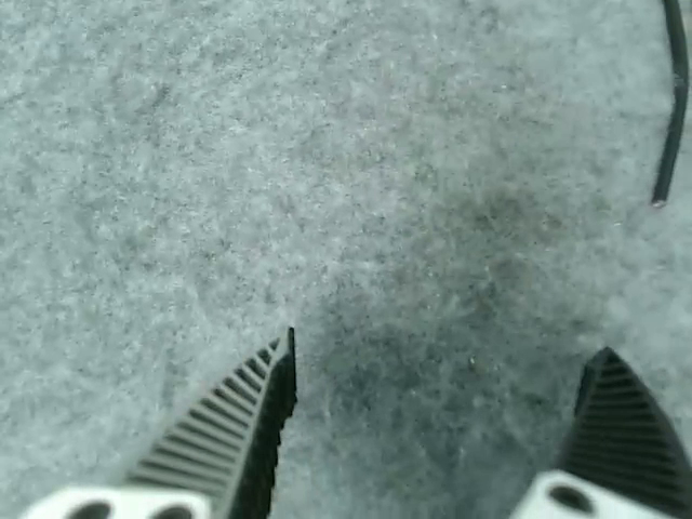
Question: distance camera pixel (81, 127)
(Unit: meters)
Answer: 0.173 m

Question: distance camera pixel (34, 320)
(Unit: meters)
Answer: 0.156 m

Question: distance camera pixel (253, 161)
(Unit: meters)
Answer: 0.165 m

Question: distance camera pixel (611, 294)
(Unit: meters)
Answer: 0.148 m

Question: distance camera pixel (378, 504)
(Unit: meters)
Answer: 0.136 m

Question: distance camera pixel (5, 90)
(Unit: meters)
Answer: 0.179 m

